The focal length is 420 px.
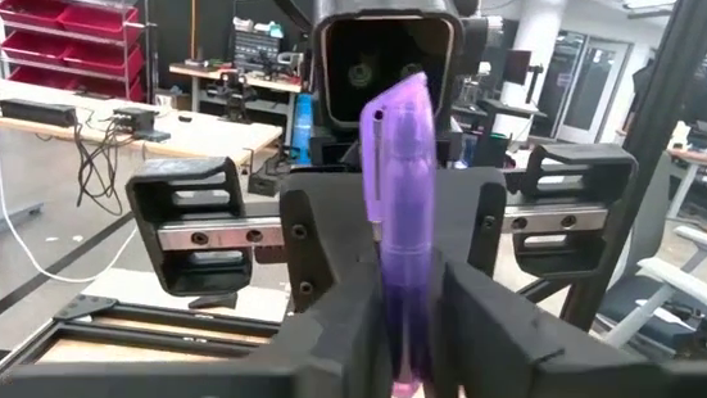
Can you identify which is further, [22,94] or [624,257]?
[22,94]

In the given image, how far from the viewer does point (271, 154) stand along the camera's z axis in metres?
2.327

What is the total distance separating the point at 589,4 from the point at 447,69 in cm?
579.0

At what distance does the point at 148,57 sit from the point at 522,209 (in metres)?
4.789

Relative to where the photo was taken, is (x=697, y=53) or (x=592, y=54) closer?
(x=697, y=53)

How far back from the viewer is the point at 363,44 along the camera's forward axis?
14.6 cm

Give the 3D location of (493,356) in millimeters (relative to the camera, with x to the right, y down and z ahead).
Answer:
(25, 28, 73)

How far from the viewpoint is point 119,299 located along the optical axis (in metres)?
0.674

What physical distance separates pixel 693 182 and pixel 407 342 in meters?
5.870

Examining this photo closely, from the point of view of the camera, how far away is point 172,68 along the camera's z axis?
4.122m

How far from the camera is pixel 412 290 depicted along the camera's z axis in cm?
9.1

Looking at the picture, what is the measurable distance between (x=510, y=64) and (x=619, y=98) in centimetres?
193.9

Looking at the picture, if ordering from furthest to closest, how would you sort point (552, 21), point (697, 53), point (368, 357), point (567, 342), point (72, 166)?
point (552, 21)
point (72, 166)
point (697, 53)
point (368, 357)
point (567, 342)

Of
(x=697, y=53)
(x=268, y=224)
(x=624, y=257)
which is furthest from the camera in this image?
(x=624, y=257)

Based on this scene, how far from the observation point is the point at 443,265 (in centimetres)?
10.2

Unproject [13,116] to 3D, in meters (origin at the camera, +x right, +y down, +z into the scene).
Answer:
(-1.384, -0.337, 1.763)

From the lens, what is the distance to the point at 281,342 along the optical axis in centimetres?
6.4

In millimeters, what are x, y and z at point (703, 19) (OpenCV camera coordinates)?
(376, -192, 426)

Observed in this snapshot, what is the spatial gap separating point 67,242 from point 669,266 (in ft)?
9.379

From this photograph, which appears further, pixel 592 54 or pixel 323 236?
pixel 592 54

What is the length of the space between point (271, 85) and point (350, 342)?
402.3 cm

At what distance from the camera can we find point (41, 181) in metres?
3.056

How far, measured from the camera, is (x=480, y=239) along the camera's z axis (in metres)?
0.146
